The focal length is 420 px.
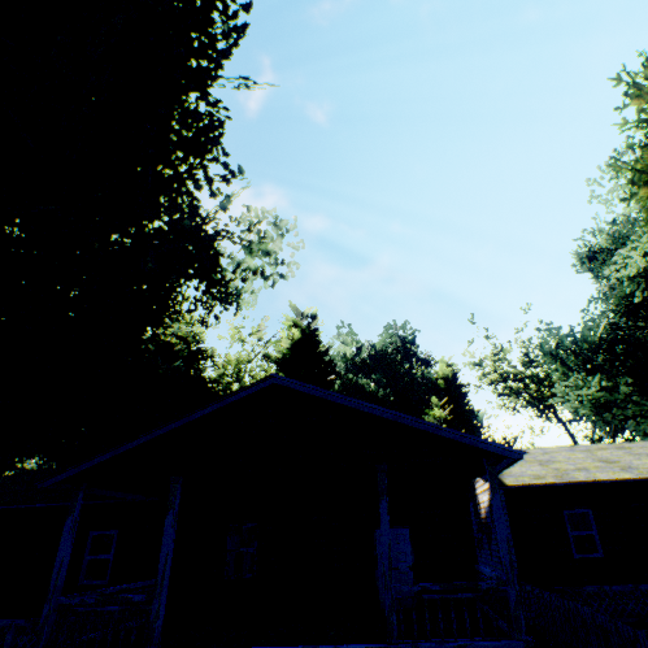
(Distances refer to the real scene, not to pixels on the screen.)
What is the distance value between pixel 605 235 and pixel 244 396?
38.0 m

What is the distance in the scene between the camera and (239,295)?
2864 cm

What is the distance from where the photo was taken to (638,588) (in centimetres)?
1379

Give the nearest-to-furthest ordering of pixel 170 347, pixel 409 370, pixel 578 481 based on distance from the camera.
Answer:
pixel 578 481
pixel 170 347
pixel 409 370

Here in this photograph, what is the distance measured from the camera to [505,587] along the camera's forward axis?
886 centimetres

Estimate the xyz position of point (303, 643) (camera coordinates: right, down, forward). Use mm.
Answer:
(-431, 6940, 9076)

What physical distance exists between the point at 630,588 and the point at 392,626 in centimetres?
1146

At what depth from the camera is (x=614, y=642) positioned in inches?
311

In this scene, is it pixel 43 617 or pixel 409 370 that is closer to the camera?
pixel 43 617

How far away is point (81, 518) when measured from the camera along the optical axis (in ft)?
50.9

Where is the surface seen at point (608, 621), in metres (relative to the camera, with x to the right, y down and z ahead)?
(5.83, 6.10, 8.06)

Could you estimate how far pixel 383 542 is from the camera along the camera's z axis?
8.92m

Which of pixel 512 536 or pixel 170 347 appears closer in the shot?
pixel 512 536

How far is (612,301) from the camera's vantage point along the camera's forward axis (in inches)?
1092

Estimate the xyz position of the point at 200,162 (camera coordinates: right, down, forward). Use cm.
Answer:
(-495, -652, 1732)

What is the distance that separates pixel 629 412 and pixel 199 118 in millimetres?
35620

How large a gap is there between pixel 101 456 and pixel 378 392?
4602 centimetres

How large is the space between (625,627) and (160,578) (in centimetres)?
949

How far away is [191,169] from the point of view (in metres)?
17.7

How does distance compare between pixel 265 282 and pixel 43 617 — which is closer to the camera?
pixel 43 617

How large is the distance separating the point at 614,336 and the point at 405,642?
91.9ft

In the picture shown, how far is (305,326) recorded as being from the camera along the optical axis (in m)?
43.6

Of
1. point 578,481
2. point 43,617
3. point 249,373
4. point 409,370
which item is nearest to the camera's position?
point 43,617
